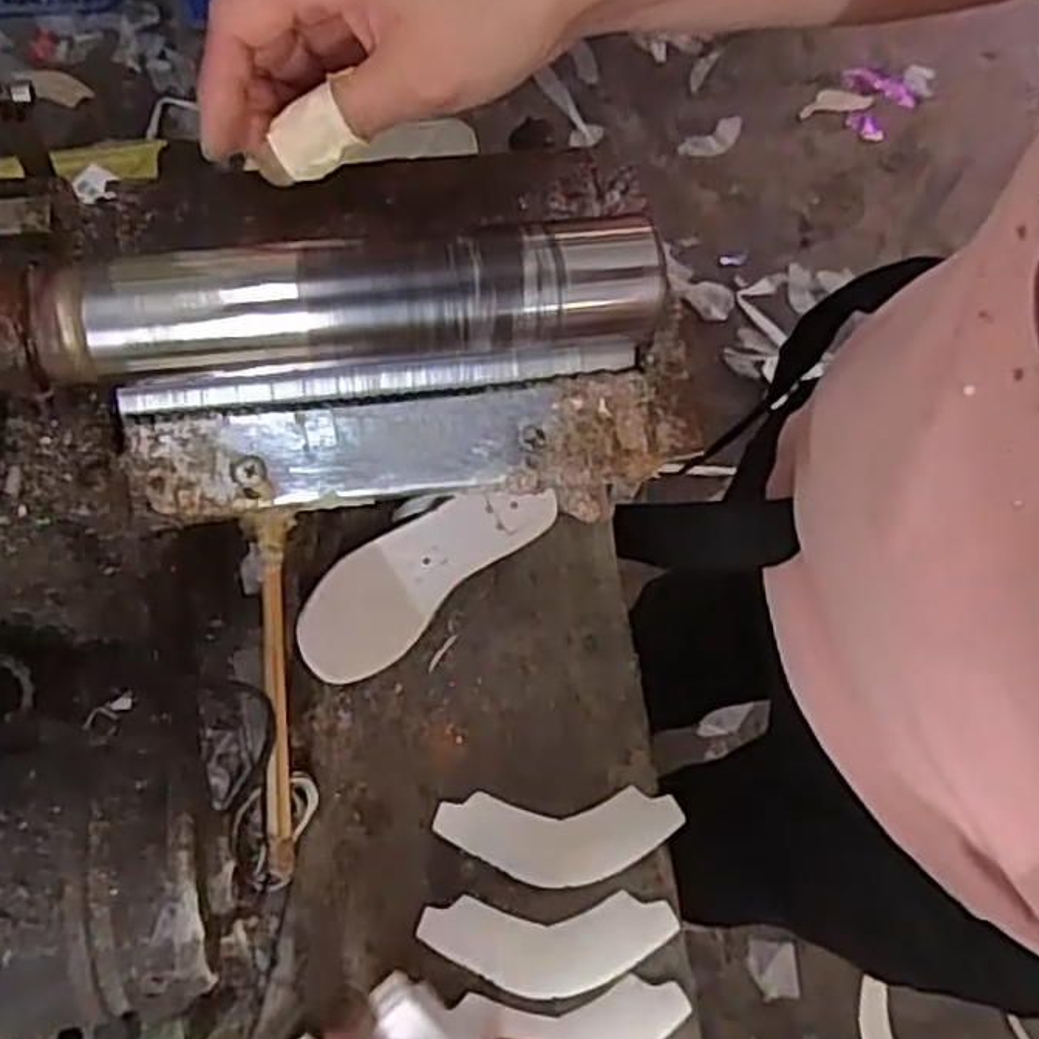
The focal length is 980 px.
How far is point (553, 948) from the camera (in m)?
0.451
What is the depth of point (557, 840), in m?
0.467
